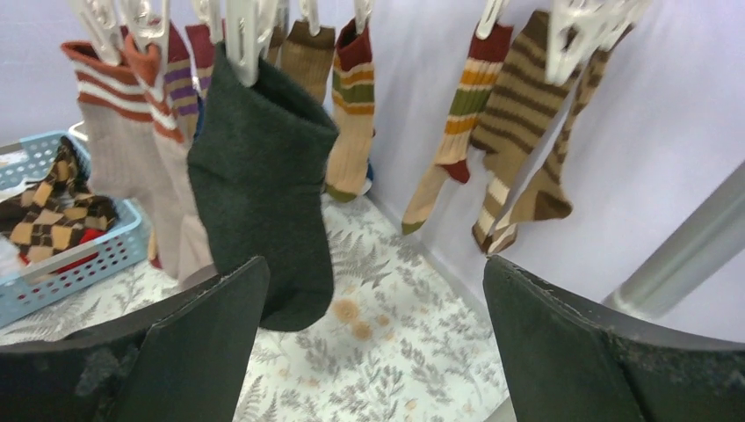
In a sideways sweep starting at the far left edge of the camera view, does the gripper line up with the white clip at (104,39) after or before its current spot?
Answer:
Before.
To help someone find the white clip, should I tell them to look right of the black sock at (259,151) in the image?
Answer:
No.
Which side of the image, right or left, is nearer to the black sock at (259,151)?
Answer:
Left.
Adding atmospheric haze in post, where far objects fade toward gray, which of the white clip or the tan sock at (352,94) would fade more toward gray?
Answer:
The tan sock.
